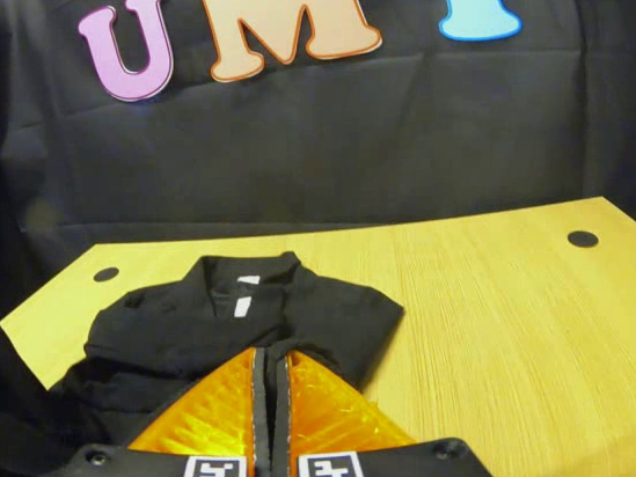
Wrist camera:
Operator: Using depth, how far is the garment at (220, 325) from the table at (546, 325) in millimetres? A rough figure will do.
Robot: about 409 mm
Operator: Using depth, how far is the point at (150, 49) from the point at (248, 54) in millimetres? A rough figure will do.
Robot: about 257 mm
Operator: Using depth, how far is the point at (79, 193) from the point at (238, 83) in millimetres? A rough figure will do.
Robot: about 625 mm
